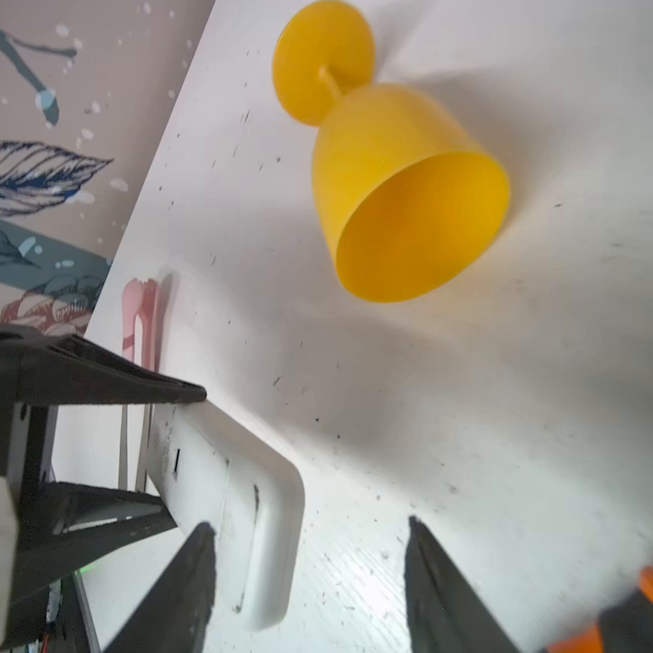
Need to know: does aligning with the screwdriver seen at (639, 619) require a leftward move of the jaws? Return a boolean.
false

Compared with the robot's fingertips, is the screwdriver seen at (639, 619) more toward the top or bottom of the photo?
The screwdriver seen at (639, 619) is closer to the bottom edge than the robot's fingertips.

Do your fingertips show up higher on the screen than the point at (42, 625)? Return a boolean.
True.

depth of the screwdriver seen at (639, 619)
About 12.0 centimeters.

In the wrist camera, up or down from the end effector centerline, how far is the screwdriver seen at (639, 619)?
I'd say 4.5 centimeters down.

